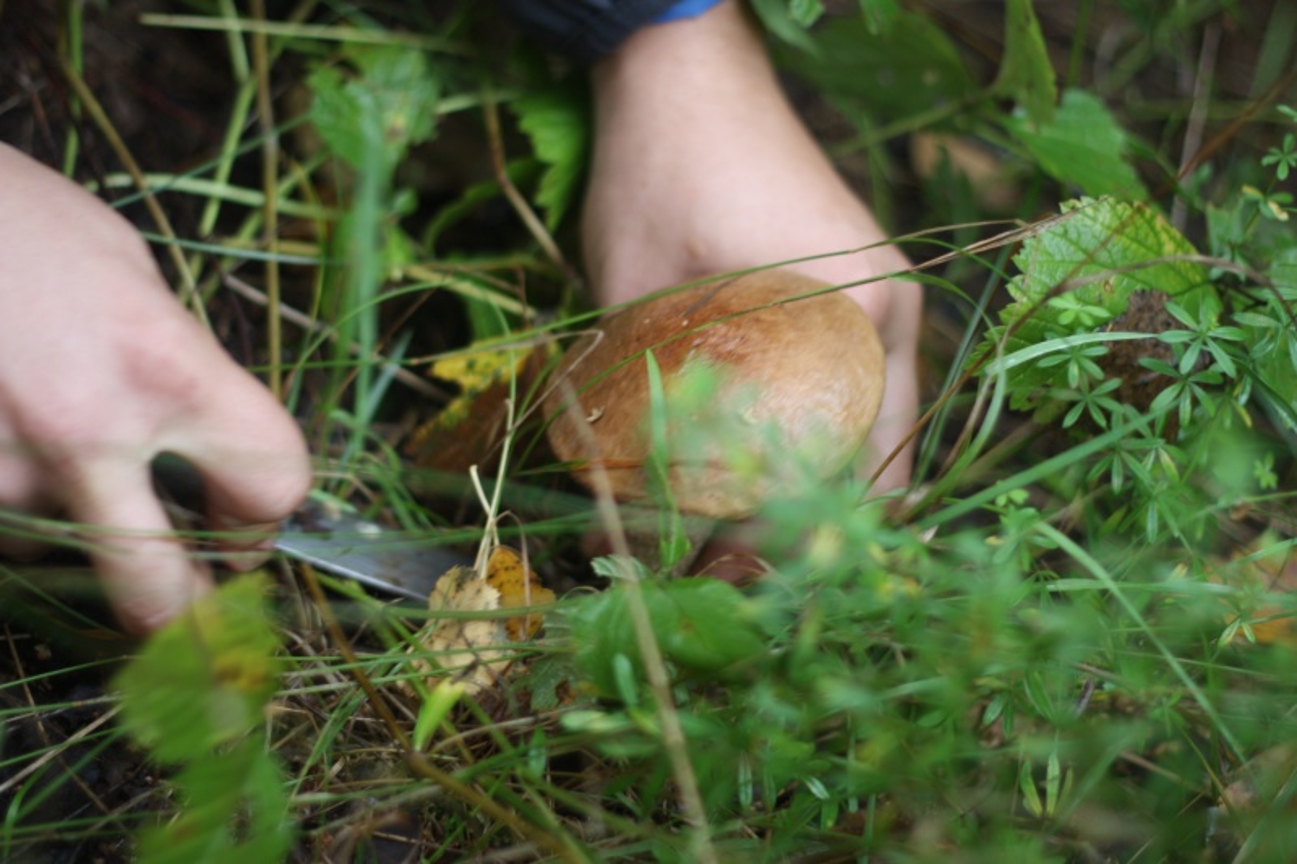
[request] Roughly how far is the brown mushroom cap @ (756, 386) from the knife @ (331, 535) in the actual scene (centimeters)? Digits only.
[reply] 15.4
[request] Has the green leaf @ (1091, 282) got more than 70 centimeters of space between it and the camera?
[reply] no
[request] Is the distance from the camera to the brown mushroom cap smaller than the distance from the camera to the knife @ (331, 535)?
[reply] yes
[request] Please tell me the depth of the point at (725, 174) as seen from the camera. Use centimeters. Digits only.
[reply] 47.4
